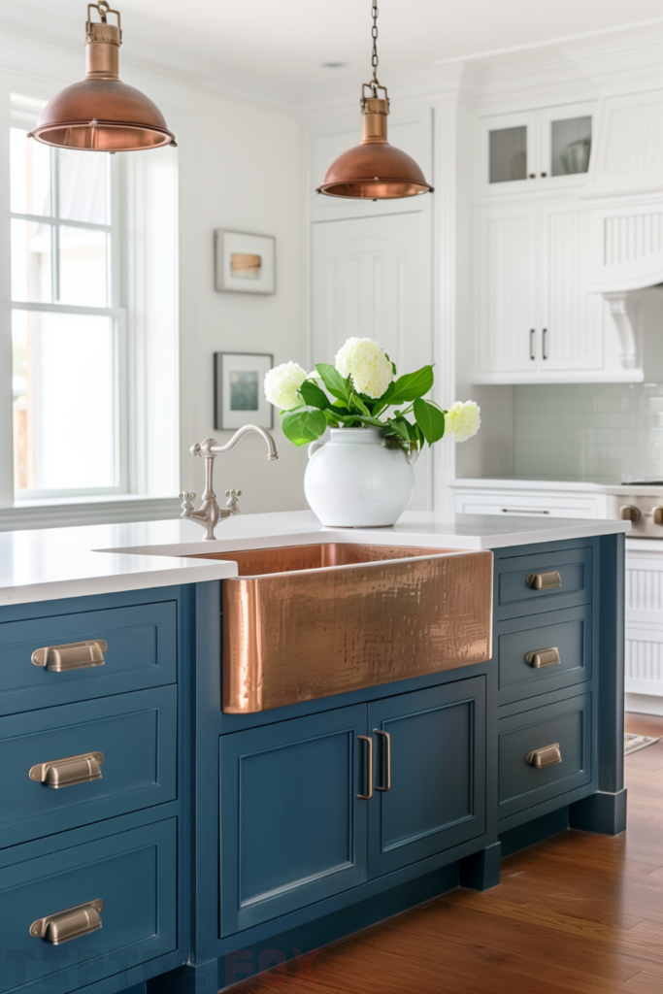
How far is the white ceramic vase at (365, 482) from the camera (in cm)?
308.0
